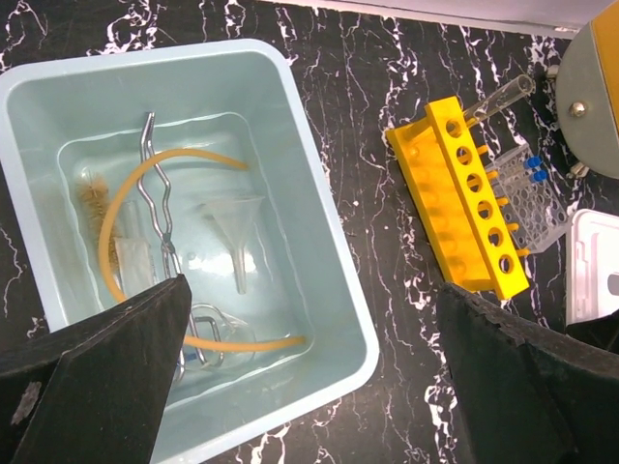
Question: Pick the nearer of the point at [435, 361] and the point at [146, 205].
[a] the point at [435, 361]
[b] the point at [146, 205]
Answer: [b]

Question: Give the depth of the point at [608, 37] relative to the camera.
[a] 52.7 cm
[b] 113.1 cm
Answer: [a]

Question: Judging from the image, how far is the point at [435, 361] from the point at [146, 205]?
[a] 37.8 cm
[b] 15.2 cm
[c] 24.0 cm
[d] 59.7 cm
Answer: [a]

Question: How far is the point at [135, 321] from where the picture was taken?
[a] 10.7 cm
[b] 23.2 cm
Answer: [a]

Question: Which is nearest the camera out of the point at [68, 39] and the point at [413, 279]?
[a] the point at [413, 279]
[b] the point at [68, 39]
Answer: [b]

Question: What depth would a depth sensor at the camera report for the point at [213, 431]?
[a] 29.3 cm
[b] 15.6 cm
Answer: [a]

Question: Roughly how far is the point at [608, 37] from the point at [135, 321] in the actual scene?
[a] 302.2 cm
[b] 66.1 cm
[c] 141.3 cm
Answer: [b]

